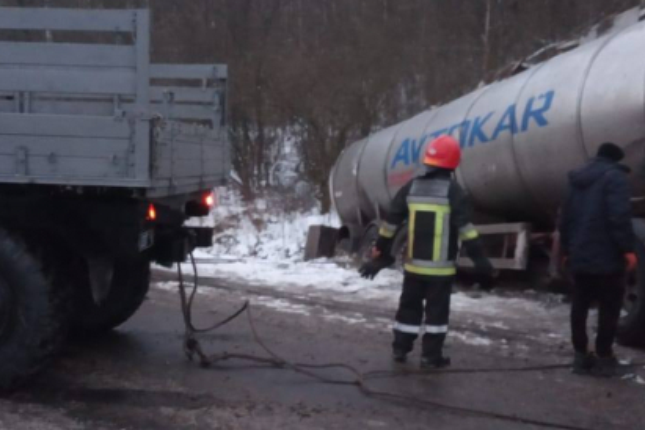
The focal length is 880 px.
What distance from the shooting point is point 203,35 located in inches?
1055

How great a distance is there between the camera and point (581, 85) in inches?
334

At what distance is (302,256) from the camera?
55.2 feet

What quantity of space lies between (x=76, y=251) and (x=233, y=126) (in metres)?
19.4

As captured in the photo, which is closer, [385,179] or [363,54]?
[385,179]

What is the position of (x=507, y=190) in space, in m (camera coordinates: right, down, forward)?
(2.09, -0.27, 9.98)

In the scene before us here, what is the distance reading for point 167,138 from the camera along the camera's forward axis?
18.1ft

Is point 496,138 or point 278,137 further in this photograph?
point 278,137

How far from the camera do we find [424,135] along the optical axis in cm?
1219

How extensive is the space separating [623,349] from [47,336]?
15.0ft

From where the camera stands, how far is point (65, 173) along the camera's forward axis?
5.21m

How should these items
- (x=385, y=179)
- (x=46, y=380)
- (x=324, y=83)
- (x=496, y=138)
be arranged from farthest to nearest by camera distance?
1. (x=324, y=83)
2. (x=385, y=179)
3. (x=496, y=138)
4. (x=46, y=380)

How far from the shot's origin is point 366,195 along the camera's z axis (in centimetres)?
1443

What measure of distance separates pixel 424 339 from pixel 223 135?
2.49 m

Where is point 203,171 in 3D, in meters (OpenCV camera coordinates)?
(-0.92, -0.33, 6.72)

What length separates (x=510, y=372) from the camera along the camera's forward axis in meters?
6.37

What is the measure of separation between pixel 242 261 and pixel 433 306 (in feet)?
28.3

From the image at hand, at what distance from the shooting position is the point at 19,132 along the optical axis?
522cm

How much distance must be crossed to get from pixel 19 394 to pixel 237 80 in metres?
19.9

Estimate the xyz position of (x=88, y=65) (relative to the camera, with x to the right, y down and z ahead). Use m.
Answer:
(-1.40, -0.90, 5.26)

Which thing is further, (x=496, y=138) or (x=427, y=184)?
(x=496, y=138)

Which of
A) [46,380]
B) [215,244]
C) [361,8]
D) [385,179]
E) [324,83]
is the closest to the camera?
[46,380]

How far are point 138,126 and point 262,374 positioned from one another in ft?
6.88
